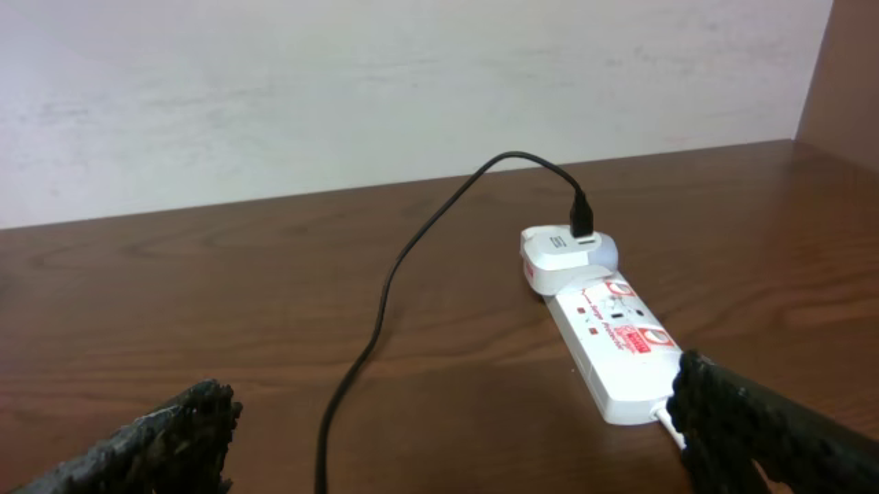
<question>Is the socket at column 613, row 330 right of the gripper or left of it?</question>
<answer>Right.</answer>
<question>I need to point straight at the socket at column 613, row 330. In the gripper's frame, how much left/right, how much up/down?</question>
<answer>Right: 0.119 meters; down: 0.106 meters.</answer>
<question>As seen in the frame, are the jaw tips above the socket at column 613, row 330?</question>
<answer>No.</answer>
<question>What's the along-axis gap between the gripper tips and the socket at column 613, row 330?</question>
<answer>Around 0.179 meters.</answer>
